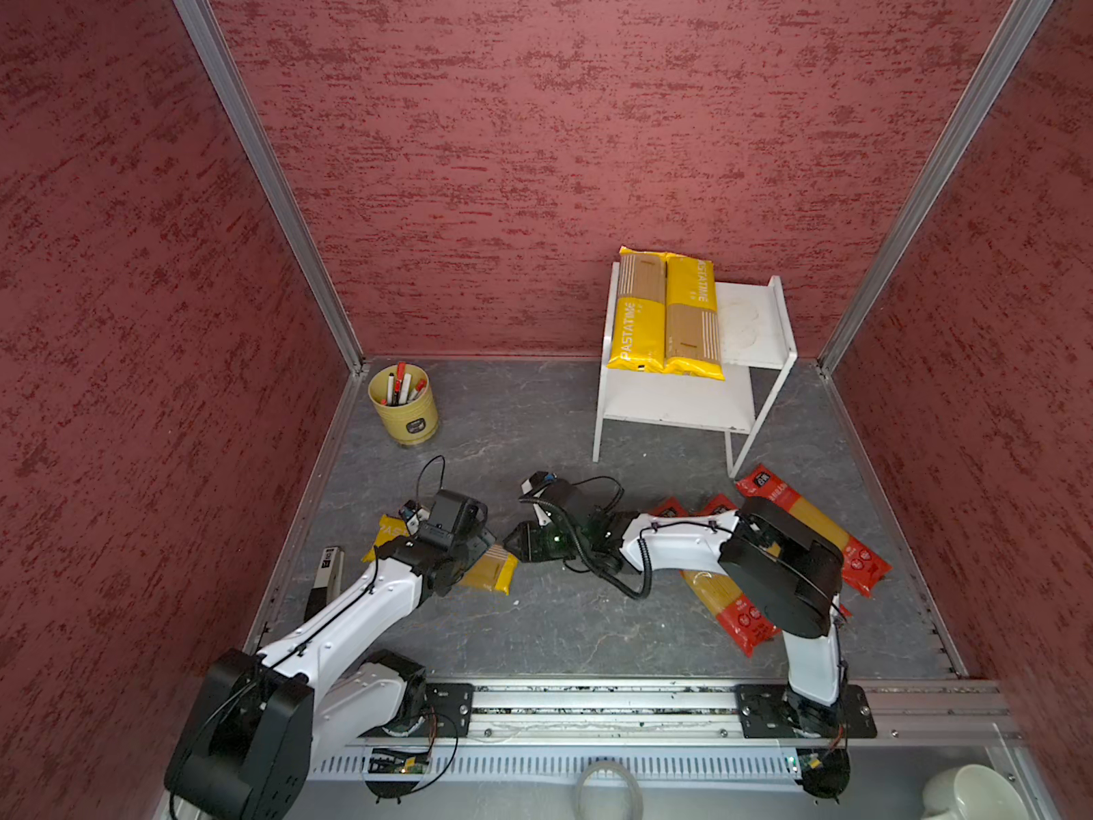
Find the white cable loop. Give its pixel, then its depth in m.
(611, 764), 0.716 m
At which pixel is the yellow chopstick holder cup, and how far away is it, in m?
(402, 395), 1.021 m
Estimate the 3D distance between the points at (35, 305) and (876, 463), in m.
1.38
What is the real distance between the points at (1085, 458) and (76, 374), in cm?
123.8
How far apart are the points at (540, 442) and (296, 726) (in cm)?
71.4
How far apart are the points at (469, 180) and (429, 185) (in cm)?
7.7
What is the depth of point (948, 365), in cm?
88.2
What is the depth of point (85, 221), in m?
0.57
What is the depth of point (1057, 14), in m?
0.69
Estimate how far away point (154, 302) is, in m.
0.66
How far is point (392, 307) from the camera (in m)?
1.15
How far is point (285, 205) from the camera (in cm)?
93.0
